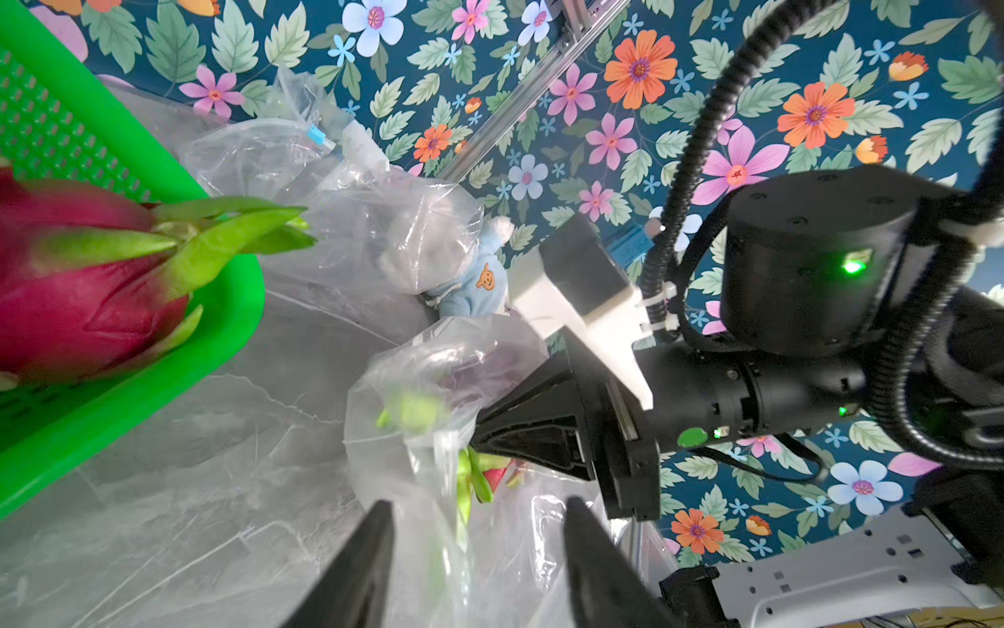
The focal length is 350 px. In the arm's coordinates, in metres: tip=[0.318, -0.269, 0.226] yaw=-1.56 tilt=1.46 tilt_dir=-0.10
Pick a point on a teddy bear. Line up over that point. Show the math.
Teddy bear: at (476, 293)
Going straight down, the gripper lands: below the image
Offset right in the image ≈ 0.116 m
Offset up in the image ≈ 0.389 m
Image right, in the arm's axes = (cos(yaw), sin(yaw)) = (cos(-1.56), sin(-1.56)) = (0.011, -1.000)
Image up, in the arm's axes = (-sin(yaw), cos(yaw)) = (1.000, 0.011)
Move = offset right * image right + offset up * image up = 0.116 * (0.011, -1.000) + 0.389 * (1.000, 0.011) = (0.390, -0.112) m
Target = tip + move = (0.318, -0.269) + (0.390, -0.112) = (0.708, -0.381) m
Length of the move = sqrt(0.390^2 + (-0.112)^2) = 0.406 m
Lined up to begin with (within 0.02 m)? 0.406 >= 0.02, so no
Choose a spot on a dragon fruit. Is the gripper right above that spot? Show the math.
Dragon fruit: at (106, 262)
Going straight down, the gripper lands: below the image
Offset right in the image ≈ -0.129 m
Offset up in the image ≈ 0.077 m
Image right, in the arm's axes = (cos(yaw), sin(yaw)) = (cos(-1.56), sin(-1.56)) = (0.011, -1.000)
Image up, in the arm's axes = (-sin(yaw), cos(yaw)) = (1.000, 0.011)
Move = offset right * image right + offset up * image up = -0.129 * (0.011, -1.000) + 0.077 * (1.000, 0.011) = (0.076, 0.130) m
Target = tip + move = (0.318, -0.269) + (0.076, 0.130) = (0.394, -0.139) m
Length of the move = sqrt(0.076^2 + 0.130^2) = 0.151 m
Lined up (within 0.02 m)? 0.151 >= 0.02, so no
